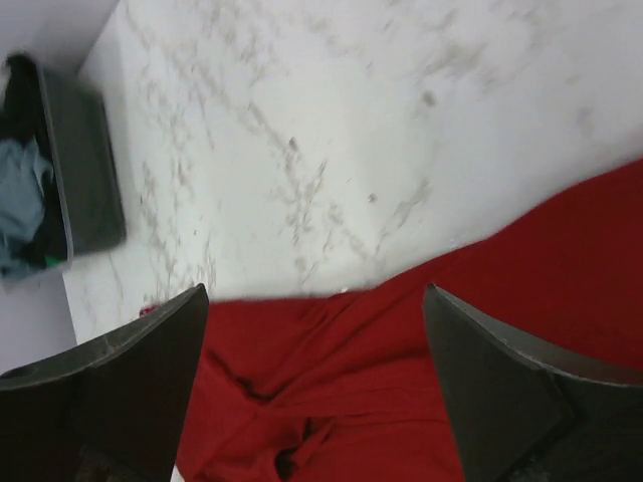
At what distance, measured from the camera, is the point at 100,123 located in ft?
1.913

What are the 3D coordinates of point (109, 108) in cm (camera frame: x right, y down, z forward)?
(-31.5, -19.9, 58.2)

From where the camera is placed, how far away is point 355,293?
31.7cm

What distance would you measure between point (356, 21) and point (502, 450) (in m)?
0.297

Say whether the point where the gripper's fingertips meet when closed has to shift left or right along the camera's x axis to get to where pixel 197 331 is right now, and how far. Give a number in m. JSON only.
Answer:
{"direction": "left", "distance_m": 0.041}

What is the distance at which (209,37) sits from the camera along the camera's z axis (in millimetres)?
410

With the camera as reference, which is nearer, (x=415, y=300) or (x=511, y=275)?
(x=511, y=275)

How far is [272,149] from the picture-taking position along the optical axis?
0.365m

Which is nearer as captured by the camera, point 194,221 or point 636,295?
point 636,295

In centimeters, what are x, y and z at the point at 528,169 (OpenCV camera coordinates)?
(12.3, -4.3, 22.8)

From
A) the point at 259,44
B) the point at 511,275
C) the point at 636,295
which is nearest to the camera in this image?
the point at 636,295

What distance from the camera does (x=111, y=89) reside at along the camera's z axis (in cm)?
57.2

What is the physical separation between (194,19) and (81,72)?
330 mm

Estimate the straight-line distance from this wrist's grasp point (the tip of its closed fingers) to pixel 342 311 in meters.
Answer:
0.182

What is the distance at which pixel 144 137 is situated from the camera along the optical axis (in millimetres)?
521

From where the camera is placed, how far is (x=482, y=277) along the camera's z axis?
24.9 cm

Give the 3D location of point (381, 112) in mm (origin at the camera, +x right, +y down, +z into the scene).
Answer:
(45, -95, 288)

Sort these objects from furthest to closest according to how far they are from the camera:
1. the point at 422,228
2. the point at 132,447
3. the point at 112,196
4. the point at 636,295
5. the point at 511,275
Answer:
the point at 112,196, the point at 422,228, the point at 511,275, the point at 636,295, the point at 132,447

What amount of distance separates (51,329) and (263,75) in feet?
2.449

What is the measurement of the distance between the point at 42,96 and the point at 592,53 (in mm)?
572

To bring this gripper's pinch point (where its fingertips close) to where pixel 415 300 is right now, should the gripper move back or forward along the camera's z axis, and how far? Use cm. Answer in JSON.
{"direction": "forward", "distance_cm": 13.3}

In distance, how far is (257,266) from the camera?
1.295 ft

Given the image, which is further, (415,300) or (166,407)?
(415,300)

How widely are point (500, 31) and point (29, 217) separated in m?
0.709

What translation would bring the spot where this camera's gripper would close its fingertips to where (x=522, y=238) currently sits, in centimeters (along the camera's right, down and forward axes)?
(12.3, -2.3, 8.3)

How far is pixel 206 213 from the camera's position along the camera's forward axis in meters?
0.445

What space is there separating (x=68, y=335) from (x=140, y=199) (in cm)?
46.9
